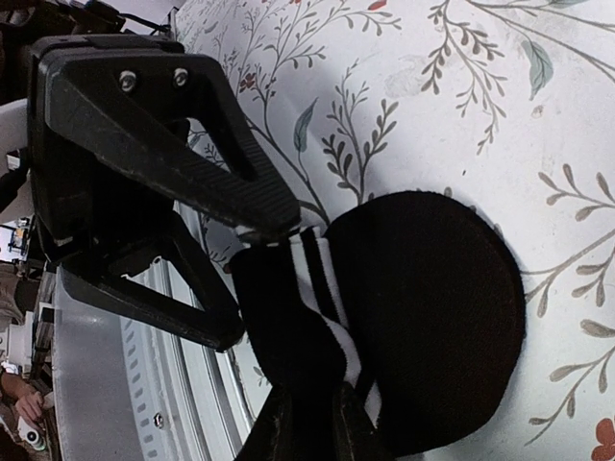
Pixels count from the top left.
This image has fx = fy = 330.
- From the fingertips, how far forward (along the gripper axis) is the socks @ <423, 306>? Give it in m. Leave out the unit.
= 0.010
- does the gripper's pointing line pass within 0.023 m of the socks @ <423, 306>
= no
